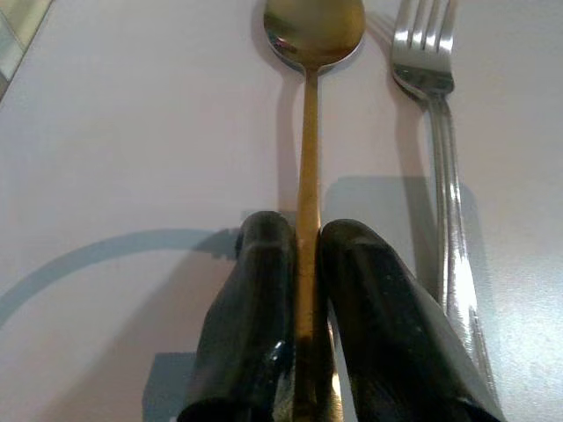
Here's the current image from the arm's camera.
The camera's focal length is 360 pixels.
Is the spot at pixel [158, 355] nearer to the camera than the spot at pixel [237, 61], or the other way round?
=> The spot at pixel [158, 355].
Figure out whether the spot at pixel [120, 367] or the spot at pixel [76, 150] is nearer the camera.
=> The spot at pixel [120, 367].
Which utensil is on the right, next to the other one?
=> Fork
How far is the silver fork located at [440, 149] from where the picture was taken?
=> Approx. 4.5 inches.
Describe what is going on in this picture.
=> A gold spoon and a silver fork lie side by side on a pale, smooth surface. Two black gripper fingers are on either side of the spoon's handle, and shadows fall across the surface.
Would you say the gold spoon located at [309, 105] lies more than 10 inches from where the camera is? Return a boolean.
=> False
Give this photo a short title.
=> Gripper at a spoon beside a fork
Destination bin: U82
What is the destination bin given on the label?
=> U82
